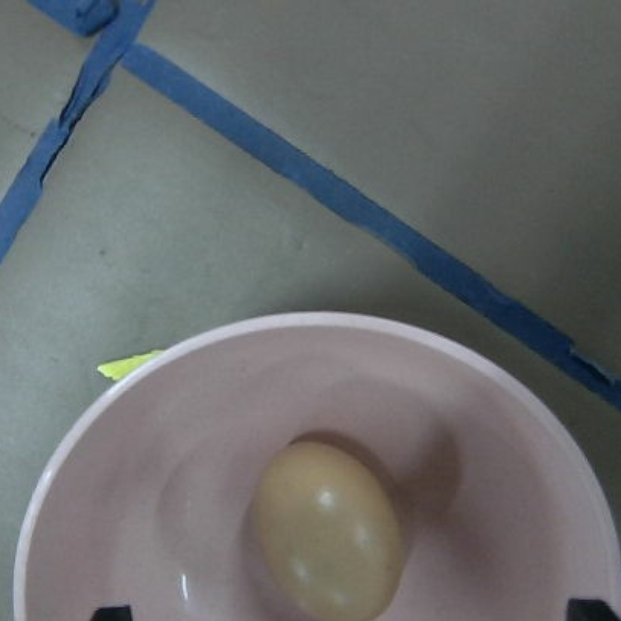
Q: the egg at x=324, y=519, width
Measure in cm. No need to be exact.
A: Best guess: 4 centimeters.
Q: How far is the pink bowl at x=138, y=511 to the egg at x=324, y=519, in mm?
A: I get 59 millimeters.
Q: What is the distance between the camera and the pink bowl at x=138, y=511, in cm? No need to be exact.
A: That's 22 centimeters.
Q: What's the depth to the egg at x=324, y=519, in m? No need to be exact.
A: 0.21 meters, roughly.
